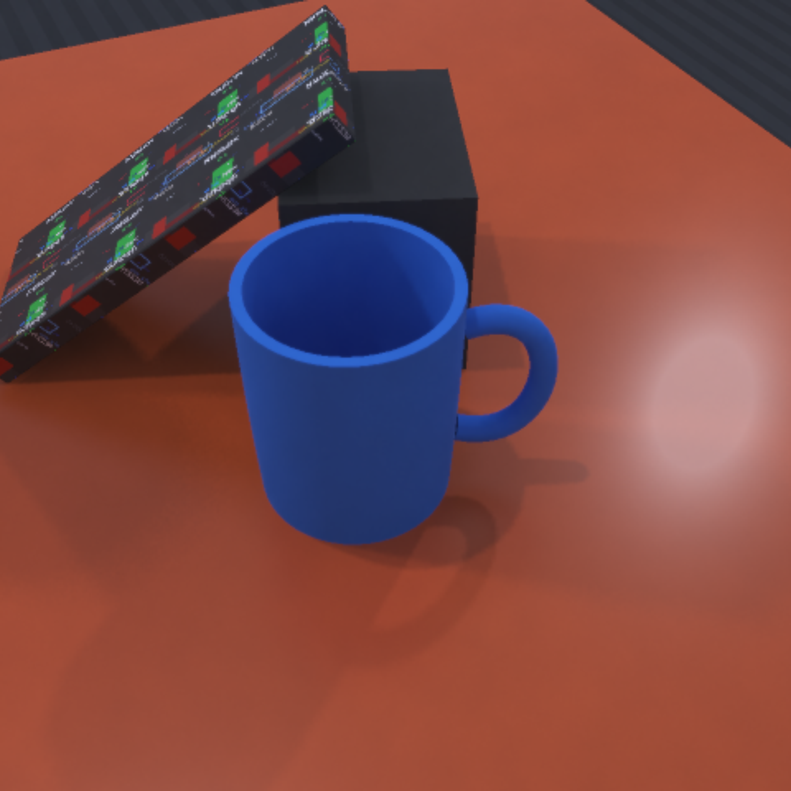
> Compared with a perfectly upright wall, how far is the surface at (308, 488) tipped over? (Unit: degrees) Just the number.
2
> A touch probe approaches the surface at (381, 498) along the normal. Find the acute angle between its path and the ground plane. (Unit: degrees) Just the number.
2
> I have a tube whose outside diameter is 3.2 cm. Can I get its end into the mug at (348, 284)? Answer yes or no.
Yes
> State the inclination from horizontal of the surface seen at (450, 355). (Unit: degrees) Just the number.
89
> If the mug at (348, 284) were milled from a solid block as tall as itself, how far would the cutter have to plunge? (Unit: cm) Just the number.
8.8
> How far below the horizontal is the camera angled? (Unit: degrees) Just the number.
46
